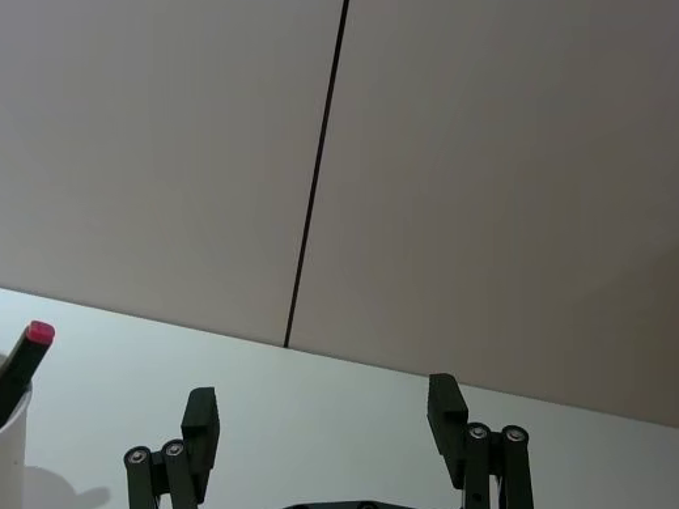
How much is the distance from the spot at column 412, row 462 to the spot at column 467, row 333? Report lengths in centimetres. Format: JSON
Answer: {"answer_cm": 13.3}
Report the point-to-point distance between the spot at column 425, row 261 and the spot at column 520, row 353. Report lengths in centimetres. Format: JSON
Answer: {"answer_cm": 13.7}
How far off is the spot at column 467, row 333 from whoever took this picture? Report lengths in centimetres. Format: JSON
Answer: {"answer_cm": 49.9}
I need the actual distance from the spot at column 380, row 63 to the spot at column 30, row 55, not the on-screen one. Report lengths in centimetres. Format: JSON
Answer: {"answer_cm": 28.5}
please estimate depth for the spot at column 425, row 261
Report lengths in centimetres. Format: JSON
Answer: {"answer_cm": 46.6}
